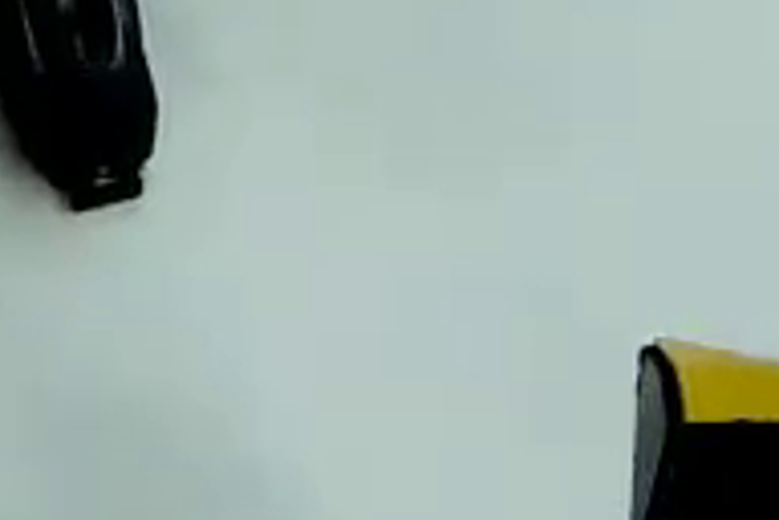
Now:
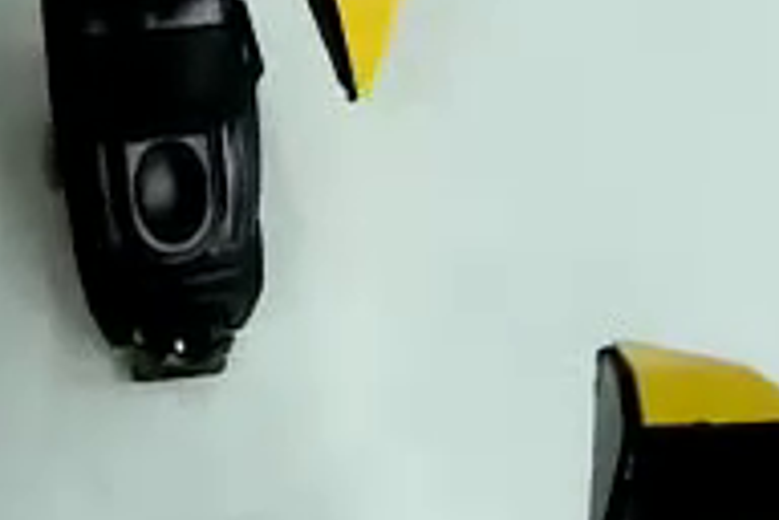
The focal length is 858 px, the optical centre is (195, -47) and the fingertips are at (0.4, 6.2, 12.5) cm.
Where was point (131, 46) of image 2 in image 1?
out of view
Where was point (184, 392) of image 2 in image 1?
[113, 213]
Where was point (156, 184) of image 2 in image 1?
out of view
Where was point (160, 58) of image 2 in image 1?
out of view
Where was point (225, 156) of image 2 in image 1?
out of view
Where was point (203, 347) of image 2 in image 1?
[124, 170]
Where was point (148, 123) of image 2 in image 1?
out of view
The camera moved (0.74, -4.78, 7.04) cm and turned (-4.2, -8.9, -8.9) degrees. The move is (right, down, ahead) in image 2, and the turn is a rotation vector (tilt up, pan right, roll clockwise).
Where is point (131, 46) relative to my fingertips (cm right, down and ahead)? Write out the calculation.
Match in image 1: out of view, so can't triangulate
Estimated depth ~ 17.4 cm
Right of the camera = (x - centre x) * depth / focal length = (131 - 195) * 17.4 / 858 = -1.3 cm
Down from the camera = (y - centre y) * depth / focal length = (46 - (-47)) * 17.4 / 858 = 1.9 cm
Offset = (right, down, depth) - fingertips = (-1.3, 1.9, 17.4) - (0.4, 6.2, 12.5) = (-1.7, -4.3, 4.9) cm
Between the fingers? no
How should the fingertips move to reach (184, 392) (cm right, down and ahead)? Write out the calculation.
Match in image 1: (113, 213)
Lens distortion: too large to triangulate
Estimated depth ~ 19.7 cm
Right of the camera ~ -0.3 cm
Down from the camera ~ 11.1 cm
Offset = (right, down, depth) - fingertips = (-0.3, 11.1, 19.7) - (0.4, 6.2, 12.5) = (-0.7, 4.9, 7.2) cm
Between the fingers? no
